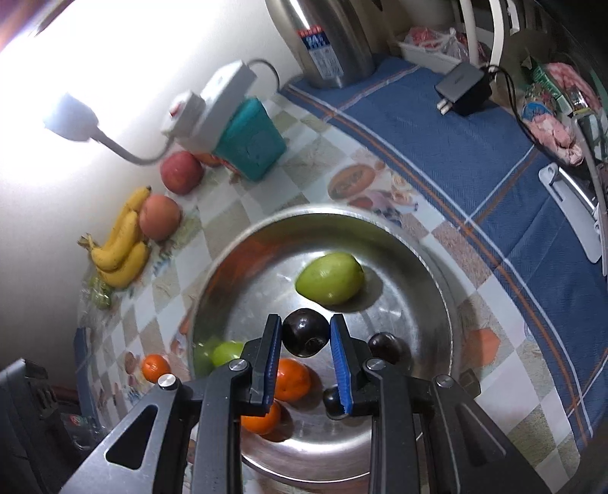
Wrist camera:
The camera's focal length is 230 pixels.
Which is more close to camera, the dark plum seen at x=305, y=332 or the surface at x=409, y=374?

the dark plum seen at x=305, y=332

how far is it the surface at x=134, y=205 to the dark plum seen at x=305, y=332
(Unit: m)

about 0.386 metres

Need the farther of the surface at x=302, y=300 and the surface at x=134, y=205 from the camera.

the surface at x=134, y=205

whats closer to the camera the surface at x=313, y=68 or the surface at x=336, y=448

the surface at x=336, y=448

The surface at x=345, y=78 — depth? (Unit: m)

about 0.279 metres

